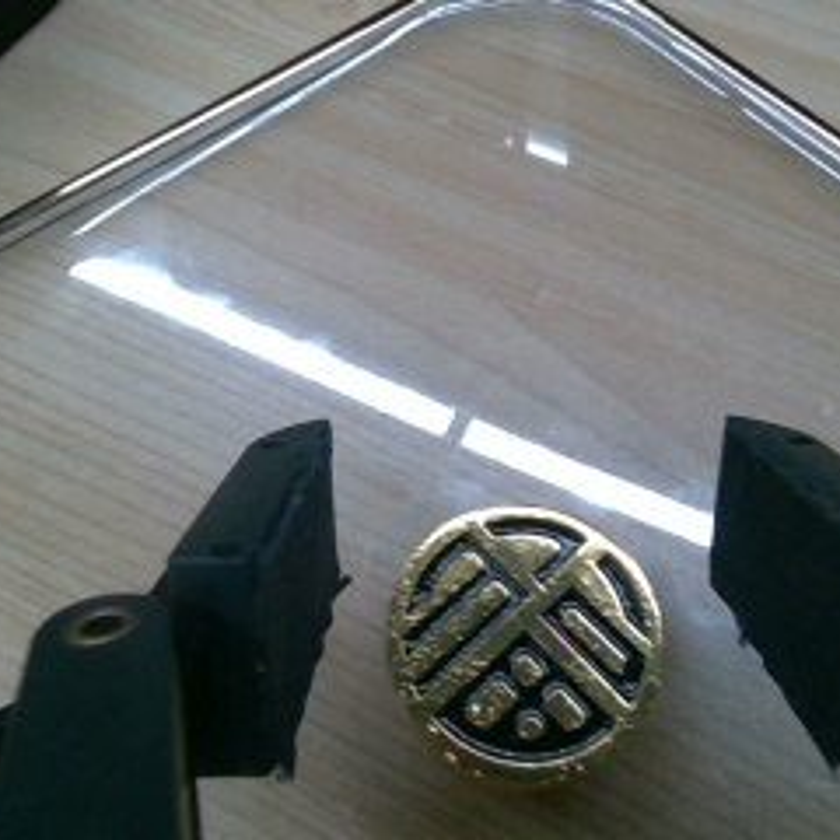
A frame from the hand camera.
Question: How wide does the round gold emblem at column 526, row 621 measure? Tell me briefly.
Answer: The width across the round gold emblem at column 526, row 621 works out to 37 mm.

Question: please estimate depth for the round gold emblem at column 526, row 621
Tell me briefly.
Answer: The depth of the round gold emblem at column 526, row 621 is 106 mm.

